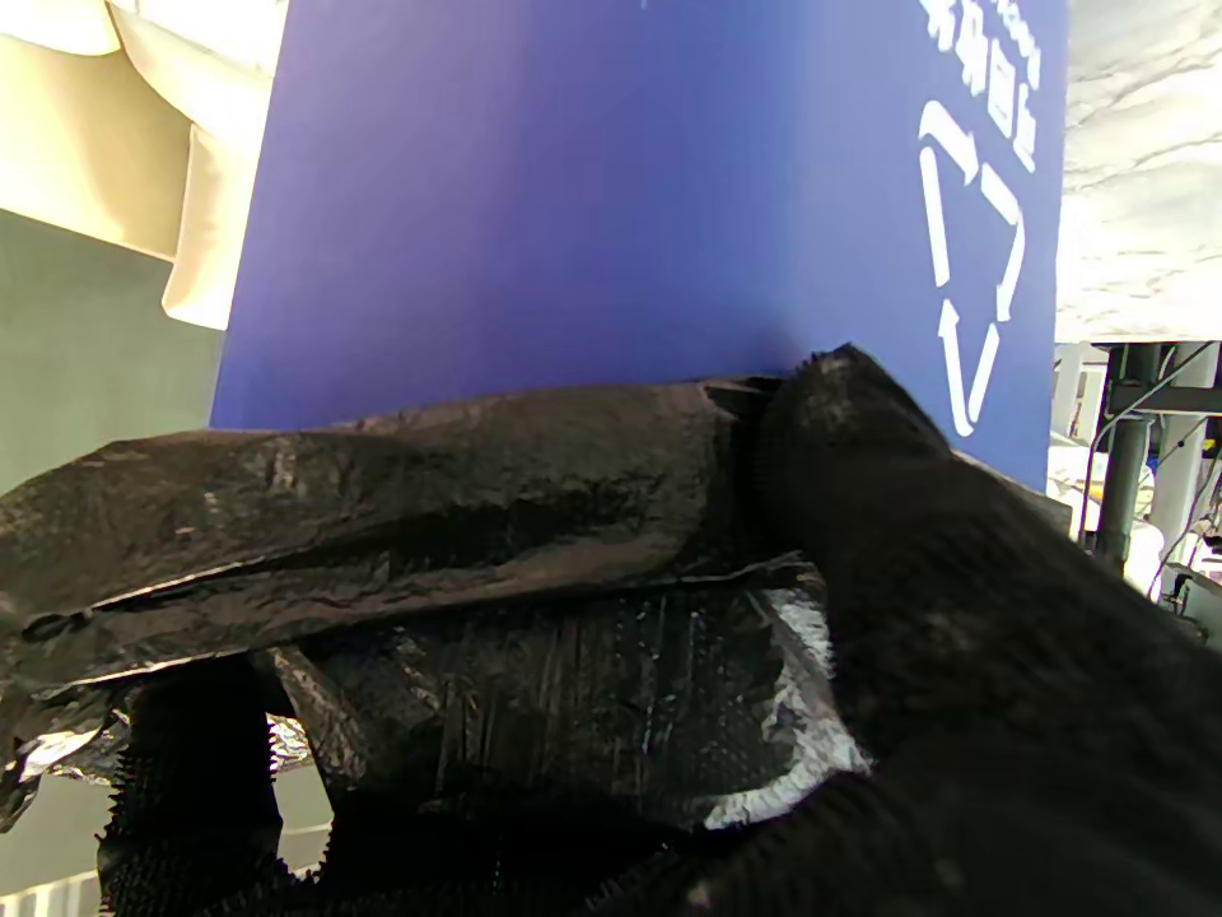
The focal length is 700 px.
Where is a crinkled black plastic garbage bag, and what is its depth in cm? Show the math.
Location: (537, 628)
Opposite edges: (369, 421), (390, 797)
Size in pixels = sqrt((390 - 369)^2 + (797 - 421)^2) = 377 px
True size ≈ 4.9 cm
Distance = focal length * true size / size in pixels = 700 * 4.9 / 377 = 9.1 cm
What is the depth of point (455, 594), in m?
0.085
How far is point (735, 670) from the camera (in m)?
0.090
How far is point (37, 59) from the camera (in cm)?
45.6
